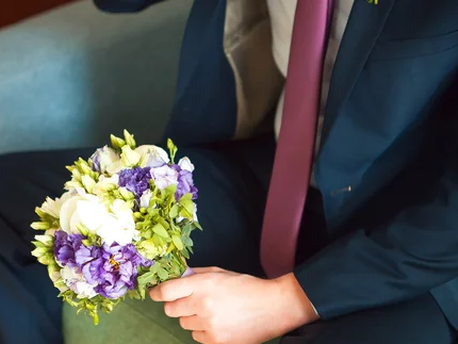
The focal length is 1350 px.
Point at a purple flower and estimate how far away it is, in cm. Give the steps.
Position in the image: (111, 267)
Endpoints: (77, 262), (149, 265)
Size in pixels = √((149 − 77)² + (265 − 262)²) = 72 px
Physical size ≈ 7.3 cm
Depth = focal length × physical size ÷ size in pixels = 1350 × 7.3 ÷ 72 = 136.9 cm
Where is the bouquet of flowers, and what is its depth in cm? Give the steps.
Position in the image: (117, 225)
Endpoints: (62, 297), (175, 146)
Size in pixels = √((175 − 62)² + (297 − 146)²) = 189 px
Physical size ≈ 19.1 cm
Depth = focal length × physical size ÷ size in pixels = 1350 × 19.1 ÷ 189 = 136.4 cm
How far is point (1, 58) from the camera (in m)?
1.939
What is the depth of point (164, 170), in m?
1.367
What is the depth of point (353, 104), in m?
1.501
